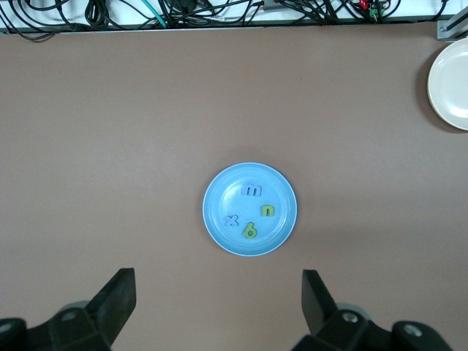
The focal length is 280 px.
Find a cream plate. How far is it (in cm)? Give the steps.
Pixel: (453, 73)
Edge pixels: (447, 46), (447, 123)
Size in pixels = 123 - 46 = 77 px
Actual size ≈ 16.5 cm
Distance = focal length · actual size / size in pixels = 280 · 16.5 / 77 = 60.0 cm
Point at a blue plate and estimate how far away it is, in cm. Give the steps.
Pixel: (227, 198)
Edge pixels: (202, 209), (297, 209)
Size in pixels = 297 - 202 = 95 px
Actual size ≈ 20.1 cm
Distance = focal length · actual size / size in pixels = 280 · 20.1 / 95 = 59.2 cm
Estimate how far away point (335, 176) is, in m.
0.625
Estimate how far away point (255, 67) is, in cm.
63.1
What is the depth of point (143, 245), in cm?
63.0
